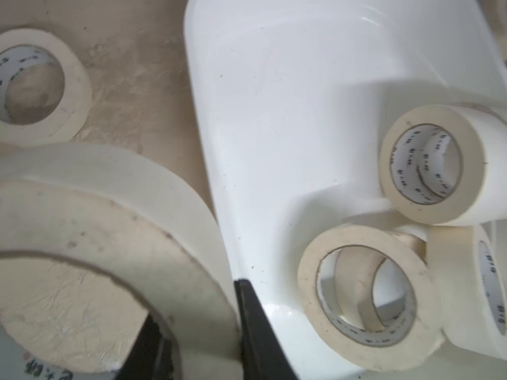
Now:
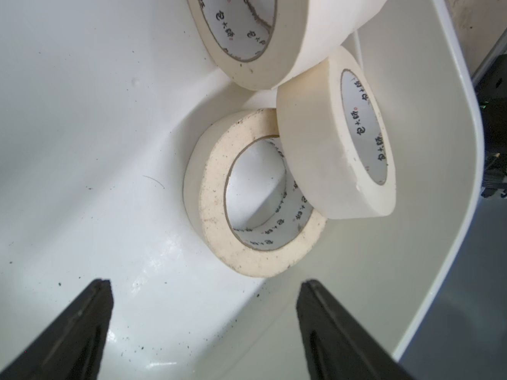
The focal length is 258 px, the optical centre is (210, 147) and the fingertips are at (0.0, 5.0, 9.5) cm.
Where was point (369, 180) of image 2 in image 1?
[496, 329]
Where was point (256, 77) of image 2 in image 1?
[422, 214]
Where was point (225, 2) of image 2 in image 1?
[405, 166]
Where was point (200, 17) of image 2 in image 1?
[386, 167]
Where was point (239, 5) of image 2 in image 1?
[413, 171]
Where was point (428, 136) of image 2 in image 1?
out of view
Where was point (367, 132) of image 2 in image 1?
[490, 296]
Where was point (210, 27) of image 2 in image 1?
[392, 175]
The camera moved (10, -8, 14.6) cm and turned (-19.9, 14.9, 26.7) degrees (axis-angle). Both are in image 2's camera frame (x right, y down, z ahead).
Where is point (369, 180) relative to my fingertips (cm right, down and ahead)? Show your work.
Match in image 1: (496, 329)
Lens distortion: small, but non-square pixels can throw off triangulation
Depth: about 16.2 cm
Right of the camera: about 10.0 cm
Down from the camera: about 1.9 cm
Offset = (right, down, depth) - fingertips = (10.0, 1.9, 16.2) - (0.0, 5.0, 9.5) = (10.0, -3.1, 6.7) cm
Between the fingers? no
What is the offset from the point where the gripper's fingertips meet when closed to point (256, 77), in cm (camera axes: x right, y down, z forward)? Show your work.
Match in image 1: (422, 214)
Lens distortion: small
With the camera's turn undone = (422, 214) rotated by (19.9, -14.9, -26.7) degrees = (320, 47)
Disparity in x = 320 - 256 = 64 px
Pixels from centre = 320 - 210 = 110 px
Depth = (focal length * move right - pixels from centre * move ahead) / disparity = (258 * 10 - 110 * 14.6) / 64 = (2580 - 1606) / 64 = 974 / 64 = 15.2 cm
Right of the camera: about 2.7 cm
Down from the camera: about -3.9 cm
Offset = (right, down, depth) - fingertips = (2.7, -3.9, 15.2) - (0.0, 5.0, 9.5) = (2.7, -8.9, 5.7) cm
Between the fingers? no
